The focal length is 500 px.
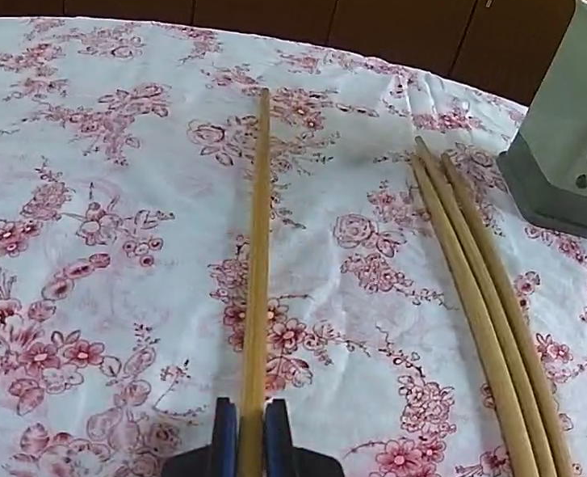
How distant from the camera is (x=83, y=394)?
0.393 feet

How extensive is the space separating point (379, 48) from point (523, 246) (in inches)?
49.39

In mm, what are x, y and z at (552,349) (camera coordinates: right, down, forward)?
(102, 40, 172)

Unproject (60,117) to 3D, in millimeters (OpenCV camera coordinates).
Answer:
(-105, -58, 206)

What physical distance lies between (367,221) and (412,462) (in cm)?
9.8

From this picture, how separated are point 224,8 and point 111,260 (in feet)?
4.18

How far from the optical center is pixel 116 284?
148 mm

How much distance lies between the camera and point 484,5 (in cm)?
121.5

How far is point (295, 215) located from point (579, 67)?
152 millimetres

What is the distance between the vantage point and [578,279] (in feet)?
0.67

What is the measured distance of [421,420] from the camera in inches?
5.44

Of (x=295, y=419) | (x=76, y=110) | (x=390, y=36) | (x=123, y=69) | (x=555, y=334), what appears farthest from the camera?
(x=390, y=36)

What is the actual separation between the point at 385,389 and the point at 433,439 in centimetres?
2.2

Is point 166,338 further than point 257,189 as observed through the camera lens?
No

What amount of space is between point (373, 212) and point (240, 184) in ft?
0.18

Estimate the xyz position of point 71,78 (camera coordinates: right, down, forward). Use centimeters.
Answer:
(-11.4, -8.7, 23.4)

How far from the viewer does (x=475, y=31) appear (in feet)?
4.19

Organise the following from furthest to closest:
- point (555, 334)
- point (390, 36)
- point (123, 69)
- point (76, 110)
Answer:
1. point (390, 36)
2. point (123, 69)
3. point (76, 110)
4. point (555, 334)

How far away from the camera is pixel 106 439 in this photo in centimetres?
11.3

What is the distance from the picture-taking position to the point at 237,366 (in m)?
0.14

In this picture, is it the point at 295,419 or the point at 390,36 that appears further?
the point at 390,36

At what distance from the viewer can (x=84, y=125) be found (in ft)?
0.67
